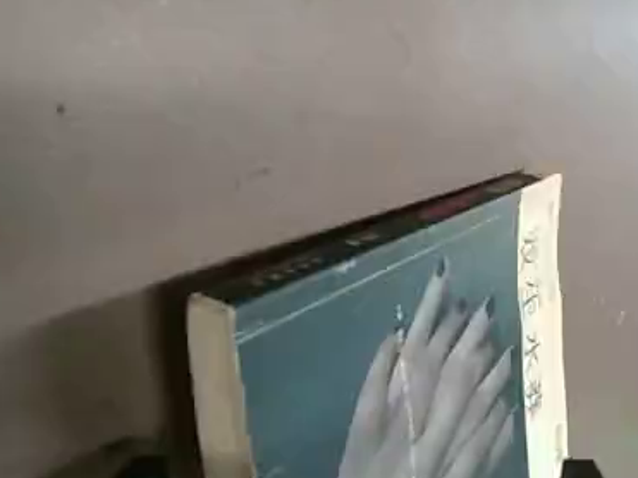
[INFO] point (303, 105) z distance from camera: 7.7 inches.
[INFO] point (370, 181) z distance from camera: 8.7 inches.
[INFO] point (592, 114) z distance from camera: 14.2 inches.
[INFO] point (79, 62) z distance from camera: 5.8 inches.
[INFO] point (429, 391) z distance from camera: 8.1 inches.
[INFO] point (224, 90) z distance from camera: 6.8 inches.
